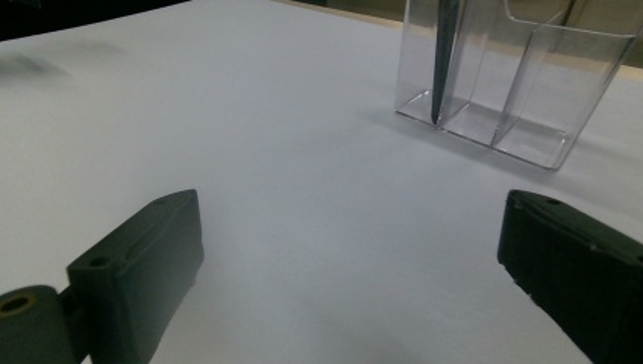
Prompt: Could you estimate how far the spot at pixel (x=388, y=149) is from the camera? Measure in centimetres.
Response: 23.6 cm

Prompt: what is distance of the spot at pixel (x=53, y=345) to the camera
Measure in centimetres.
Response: 5.0 cm

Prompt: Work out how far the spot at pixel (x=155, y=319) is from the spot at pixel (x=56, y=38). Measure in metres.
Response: 0.575 m

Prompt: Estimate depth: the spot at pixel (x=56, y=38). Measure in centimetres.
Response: 46.7 cm

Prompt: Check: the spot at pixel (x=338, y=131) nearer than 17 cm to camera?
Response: nope

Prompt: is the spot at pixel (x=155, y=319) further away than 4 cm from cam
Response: yep

